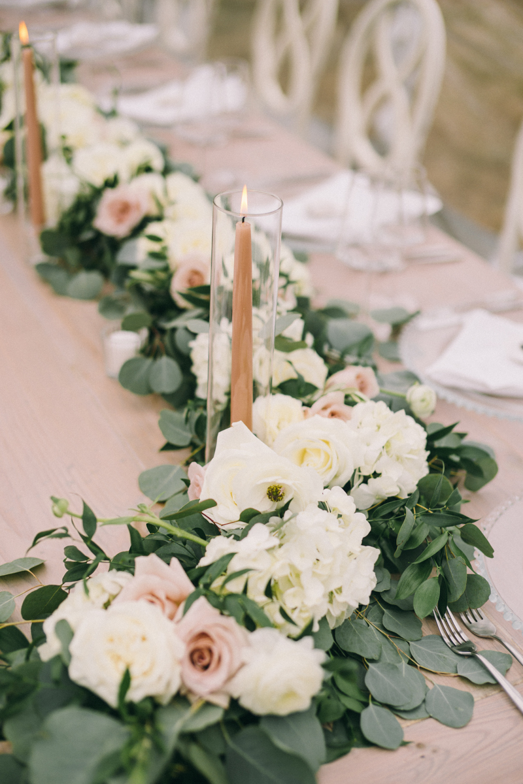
Q1. To pick up the small white candle in glass @ <119, 349>, how wide is it across?
A1. 0.057 m

Q2. What's the end-to-end length of the blush pink rose @ <210, 651>?
A2. 0.079 m

Q3. Does the white ranunculus @ <253, 478> measure less than 0.05 m from side to side? True or false?
A3. False

Q4. Say how far the white ranunculus @ <253, 478> is from the blush pink rose @ <210, 651>.
A4. 0.144 m

